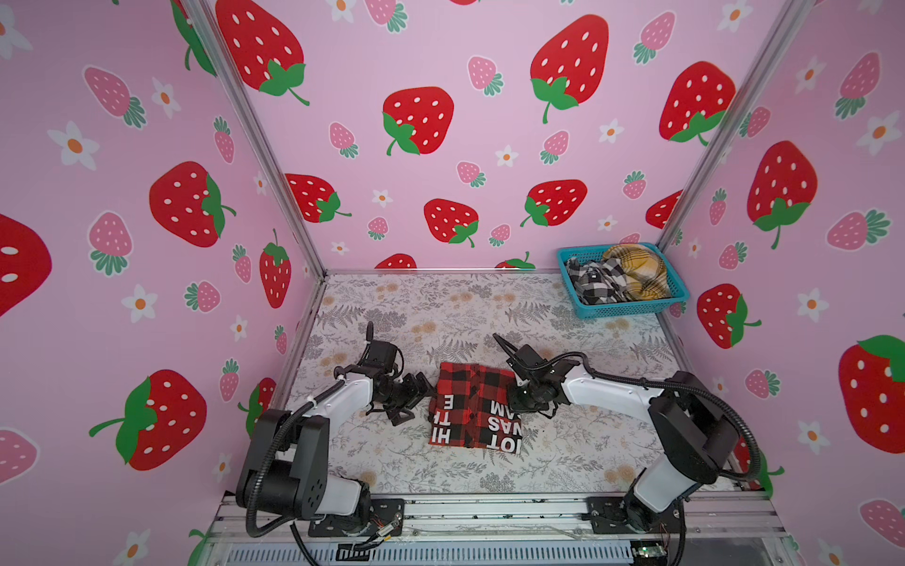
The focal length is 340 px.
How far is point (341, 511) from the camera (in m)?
0.602
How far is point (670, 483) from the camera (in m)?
0.555
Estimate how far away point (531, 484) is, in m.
0.800
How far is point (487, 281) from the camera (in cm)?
121.0
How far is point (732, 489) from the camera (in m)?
0.796
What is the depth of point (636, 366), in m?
0.996
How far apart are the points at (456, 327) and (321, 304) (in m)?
0.462
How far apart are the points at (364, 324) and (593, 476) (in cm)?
76.5
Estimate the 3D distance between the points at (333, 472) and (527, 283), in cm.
80.8
